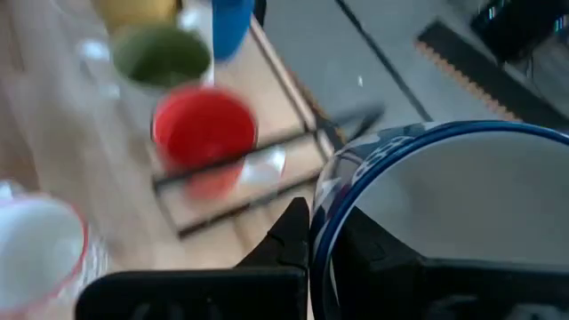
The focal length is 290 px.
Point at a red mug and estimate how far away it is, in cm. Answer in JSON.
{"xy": [205, 129], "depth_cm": 26.9}
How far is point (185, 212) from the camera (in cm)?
34.7
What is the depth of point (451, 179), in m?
0.118
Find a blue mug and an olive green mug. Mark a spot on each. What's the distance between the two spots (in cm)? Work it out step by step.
Blue mug: at (233, 22), depth ≈ 34.6 cm
Olive green mug: at (161, 55), depth ≈ 33.3 cm
Difference in the image plane ≈ 9.2 cm
Depth difference = 34.6 - 33.3 = 1.3 cm
Distance = sqrt(difference in the image plane^2 + depth difference^2) = sqrt(9.2^2 + 1.3^2) = 9.3 cm
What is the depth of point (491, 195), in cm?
11.5
